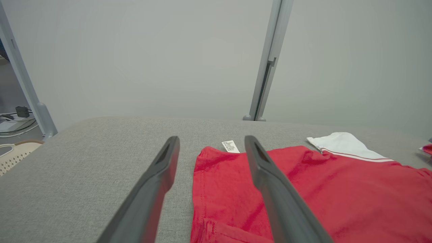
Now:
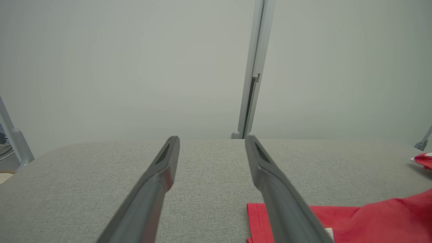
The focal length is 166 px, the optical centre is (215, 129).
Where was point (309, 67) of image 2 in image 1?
[327, 52]
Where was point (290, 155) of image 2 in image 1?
[300, 137]
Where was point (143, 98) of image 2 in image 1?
[159, 78]
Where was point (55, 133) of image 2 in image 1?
[76, 107]
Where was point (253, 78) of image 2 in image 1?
[268, 62]
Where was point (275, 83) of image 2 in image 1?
[291, 68]
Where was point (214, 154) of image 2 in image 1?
[228, 132]
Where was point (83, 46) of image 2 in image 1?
[104, 23]
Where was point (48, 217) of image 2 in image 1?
[85, 174]
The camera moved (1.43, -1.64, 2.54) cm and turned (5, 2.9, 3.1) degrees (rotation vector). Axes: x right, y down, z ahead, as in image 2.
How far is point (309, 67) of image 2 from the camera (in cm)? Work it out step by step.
In image 1: (327, 52)
Lens distortion: small
Corrected for the turn = (327, 52) rotated by (-5, -2.9, -3.1) degrees = (308, 66)
Parallax in x = 308 - 309 = -1 px, too small to triangulate
Estimated depth ~ 65.5 cm
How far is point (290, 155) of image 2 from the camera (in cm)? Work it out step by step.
In image 1: (300, 137)
Lens distortion: small
Corrected for the turn = (300, 137) rotated by (-5, -2.9, -3.1) degrees = (291, 147)
Parallax in y = 147 - 155 = -8 px, too small to triangulate
Estimated depth ~ 37.7 cm
